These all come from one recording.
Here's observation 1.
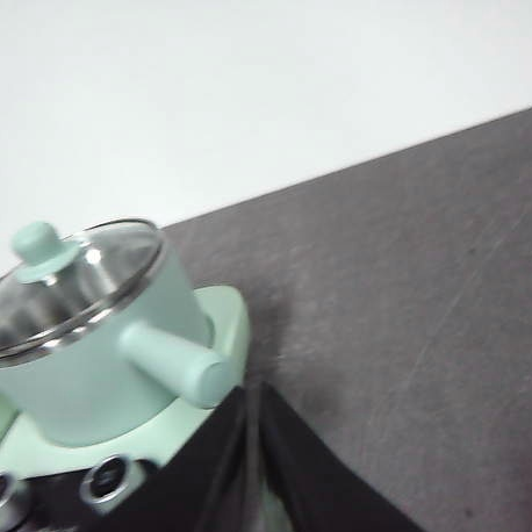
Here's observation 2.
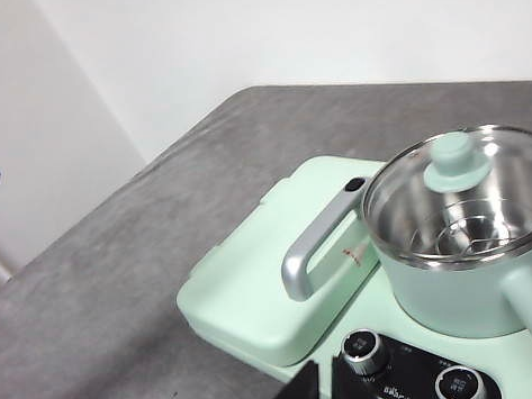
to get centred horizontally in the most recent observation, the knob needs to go left.
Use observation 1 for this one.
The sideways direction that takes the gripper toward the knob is left.
